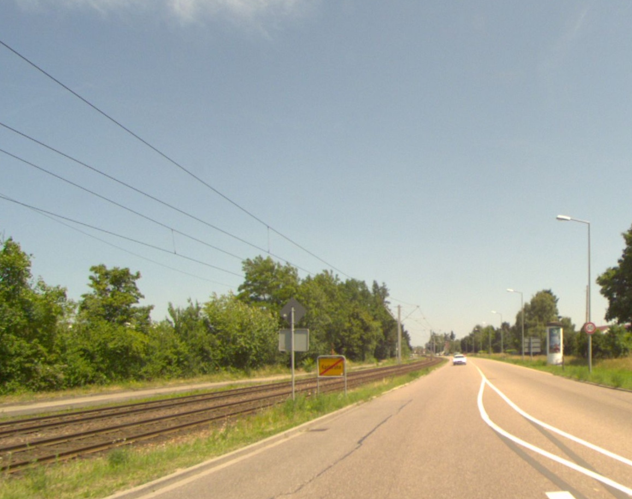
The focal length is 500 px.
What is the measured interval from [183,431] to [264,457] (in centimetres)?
429

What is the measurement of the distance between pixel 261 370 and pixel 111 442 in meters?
33.4

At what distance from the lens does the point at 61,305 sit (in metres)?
25.8

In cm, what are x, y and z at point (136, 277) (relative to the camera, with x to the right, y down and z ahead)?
(-1014, 196, 3333)

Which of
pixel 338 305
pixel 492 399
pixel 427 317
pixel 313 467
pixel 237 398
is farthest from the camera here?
pixel 338 305

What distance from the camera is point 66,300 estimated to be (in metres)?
26.6

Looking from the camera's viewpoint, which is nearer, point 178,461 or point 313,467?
point 313,467

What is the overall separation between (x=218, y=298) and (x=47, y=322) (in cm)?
1852

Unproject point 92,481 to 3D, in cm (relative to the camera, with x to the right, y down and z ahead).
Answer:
(-300, 322, 724)

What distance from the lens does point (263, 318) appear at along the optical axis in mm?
45924

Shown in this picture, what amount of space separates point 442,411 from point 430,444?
5.22 m

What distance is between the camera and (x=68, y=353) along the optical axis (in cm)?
2644

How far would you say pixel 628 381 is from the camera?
18159mm

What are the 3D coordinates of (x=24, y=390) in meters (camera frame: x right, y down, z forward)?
(-12.44, 6.46, 24.87)

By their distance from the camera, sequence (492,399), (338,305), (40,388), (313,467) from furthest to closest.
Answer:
(338,305) → (40,388) → (492,399) → (313,467)

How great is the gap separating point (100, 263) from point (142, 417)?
1863 cm

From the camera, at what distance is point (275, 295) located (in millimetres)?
52249

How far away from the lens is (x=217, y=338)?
39.4 m

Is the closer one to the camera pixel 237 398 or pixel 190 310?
pixel 237 398

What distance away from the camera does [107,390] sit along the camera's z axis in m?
27.9

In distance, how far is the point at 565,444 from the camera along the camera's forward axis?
7.67 metres

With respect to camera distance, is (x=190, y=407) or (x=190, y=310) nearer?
(x=190, y=407)

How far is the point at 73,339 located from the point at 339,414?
18.1 metres
